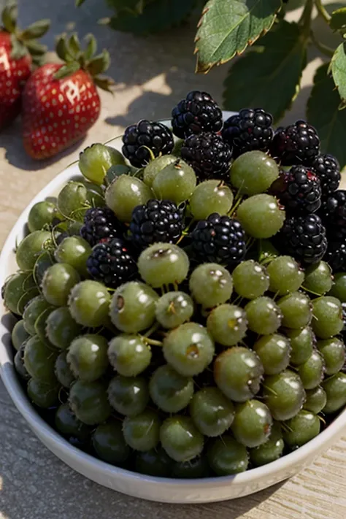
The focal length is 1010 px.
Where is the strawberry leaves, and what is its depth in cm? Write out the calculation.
Location: (83, 59)
Edge pixels: (57, 41), (113, 82)
Size in pixels = √((113 − 57)² + (82 − 41)²) = 69 px
True size ≈ 3.0 cm
Depth = focal length × true size / size in pixels = 1010 × 3.0 / 69 = 43.9 cm
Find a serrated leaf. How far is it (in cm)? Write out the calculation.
Location: (268, 73)
Edge pixels: (237, 109), (299, 30)
Size in pixels = √((299 − 237)² + (109 − 30)²) = 100 px
True size ≈ 4.3 cm
Depth = focal length × true size / size in pixels = 1010 × 4.3 / 100 = 43.4 cm
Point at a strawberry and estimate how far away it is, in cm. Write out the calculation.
Location: (63, 98)
Edge pixels: (33, 157), (94, 39)
Size in pixels = √((94 − 33)² + (157 − 39)²) = 133 px
True size ≈ 5.7 cm
Depth = focal length × true size / size in pixels = 1010 × 5.7 / 133 = 43.3 cm
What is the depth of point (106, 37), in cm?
48.6
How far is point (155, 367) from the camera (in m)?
0.294
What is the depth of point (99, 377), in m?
0.295
